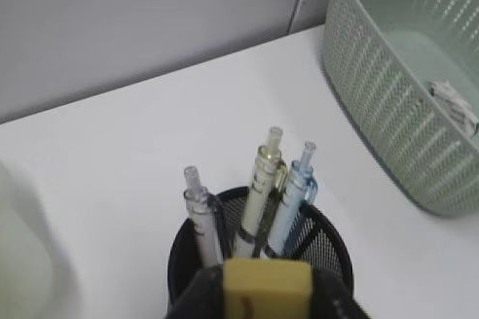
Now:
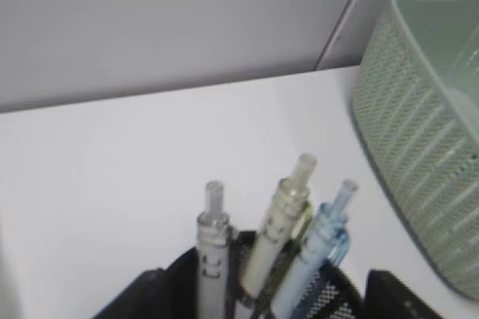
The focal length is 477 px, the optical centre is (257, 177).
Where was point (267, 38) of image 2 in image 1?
[239, 13]
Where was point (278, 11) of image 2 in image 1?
out of view
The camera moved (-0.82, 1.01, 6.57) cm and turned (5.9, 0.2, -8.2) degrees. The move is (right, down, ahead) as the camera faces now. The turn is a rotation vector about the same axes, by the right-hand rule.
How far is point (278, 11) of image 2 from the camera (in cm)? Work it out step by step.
Match in image 1: out of view, so can't triangulate
Depth by eye ~ 41.8 cm
